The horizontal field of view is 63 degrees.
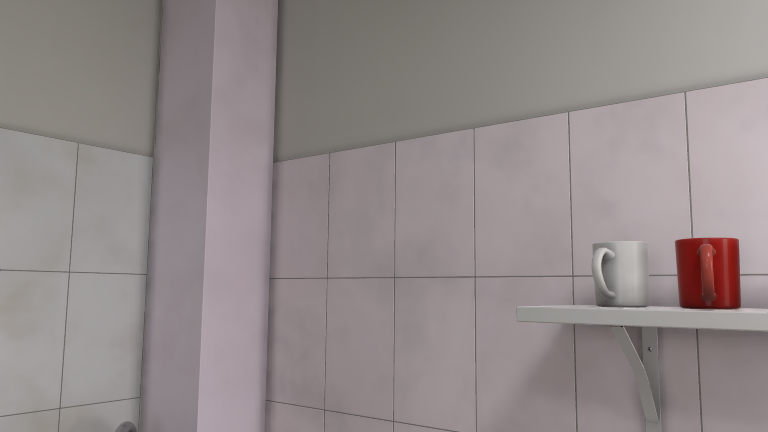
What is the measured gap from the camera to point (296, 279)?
5.034ft

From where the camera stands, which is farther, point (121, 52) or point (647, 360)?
point (121, 52)

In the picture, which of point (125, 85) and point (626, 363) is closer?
point (626, 363)

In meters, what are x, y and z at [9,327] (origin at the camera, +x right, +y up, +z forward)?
(-0.785, -0.234, 1.318)

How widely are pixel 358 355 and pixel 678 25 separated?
90.1 centimetres

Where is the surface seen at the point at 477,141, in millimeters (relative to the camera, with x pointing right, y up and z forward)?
(187, 149, 1261)

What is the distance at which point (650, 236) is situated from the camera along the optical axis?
104.0 cm

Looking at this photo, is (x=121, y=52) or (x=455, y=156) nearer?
(x=455, y=156)

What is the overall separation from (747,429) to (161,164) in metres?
1.357

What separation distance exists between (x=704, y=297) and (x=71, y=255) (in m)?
1.283

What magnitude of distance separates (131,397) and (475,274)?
902 millimetres

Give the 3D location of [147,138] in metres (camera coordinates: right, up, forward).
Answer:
(-0.607, 0.199, 1.613)

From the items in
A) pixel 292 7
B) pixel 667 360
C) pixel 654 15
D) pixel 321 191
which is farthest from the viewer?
pixel 292 7

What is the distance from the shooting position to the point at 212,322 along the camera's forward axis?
1446 millimetres

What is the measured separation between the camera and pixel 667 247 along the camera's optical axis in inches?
40.23

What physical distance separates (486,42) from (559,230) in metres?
0.421

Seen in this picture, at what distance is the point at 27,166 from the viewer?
1.367 m

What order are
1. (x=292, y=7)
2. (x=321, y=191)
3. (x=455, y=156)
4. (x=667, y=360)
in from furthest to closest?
(x=292, y=7), (x=321, y=191), (x=455, y=156), (x=667, y=360)

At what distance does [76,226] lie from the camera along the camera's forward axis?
1444mm

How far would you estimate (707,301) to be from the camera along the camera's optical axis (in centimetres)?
83.8

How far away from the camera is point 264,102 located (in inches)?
63.69

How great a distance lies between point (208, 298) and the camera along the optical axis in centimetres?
144.2

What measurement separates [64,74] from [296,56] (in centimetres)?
54.8
